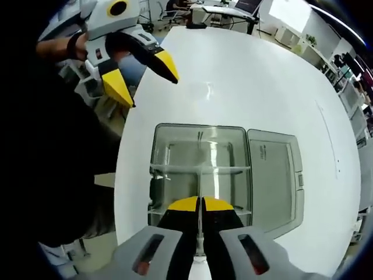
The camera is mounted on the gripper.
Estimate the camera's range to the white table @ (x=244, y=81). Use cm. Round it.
26 cm

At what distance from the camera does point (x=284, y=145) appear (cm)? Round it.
18 cm

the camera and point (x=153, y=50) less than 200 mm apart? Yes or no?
yes

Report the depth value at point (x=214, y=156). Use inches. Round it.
7 in

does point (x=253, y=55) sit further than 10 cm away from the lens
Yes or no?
yes

